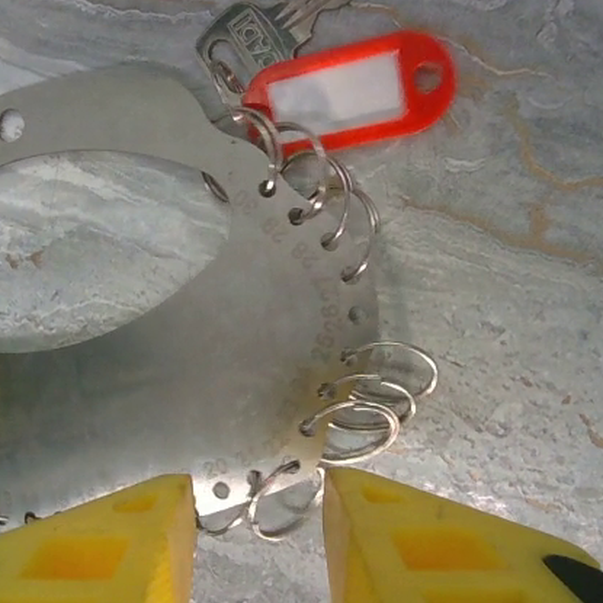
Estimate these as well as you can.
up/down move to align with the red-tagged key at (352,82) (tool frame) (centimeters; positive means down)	-5.8
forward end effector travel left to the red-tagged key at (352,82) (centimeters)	7.1
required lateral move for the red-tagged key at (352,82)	right
